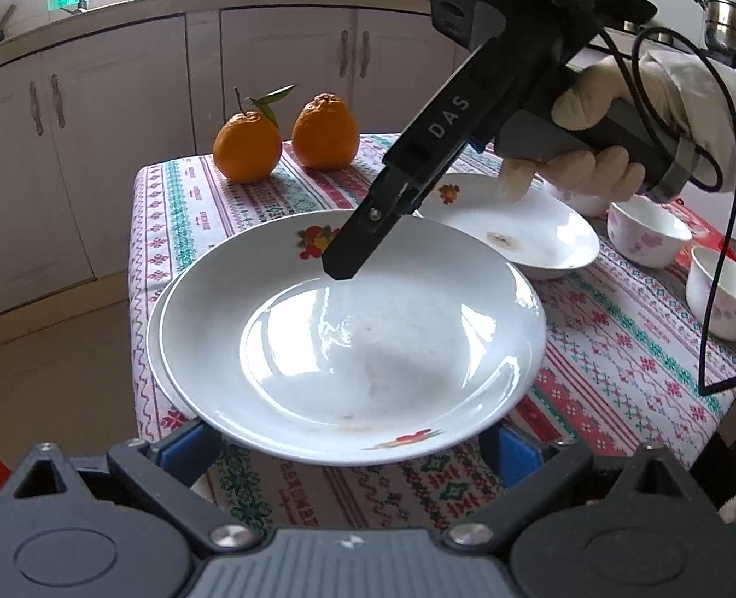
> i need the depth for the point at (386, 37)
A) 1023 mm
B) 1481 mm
A
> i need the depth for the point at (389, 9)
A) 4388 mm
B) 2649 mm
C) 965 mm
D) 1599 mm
C
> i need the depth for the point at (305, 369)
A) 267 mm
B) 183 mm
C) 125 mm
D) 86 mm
B
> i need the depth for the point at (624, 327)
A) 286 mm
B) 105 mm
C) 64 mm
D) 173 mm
A
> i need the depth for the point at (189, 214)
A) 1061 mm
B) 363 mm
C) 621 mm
B
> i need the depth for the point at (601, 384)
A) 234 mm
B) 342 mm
A
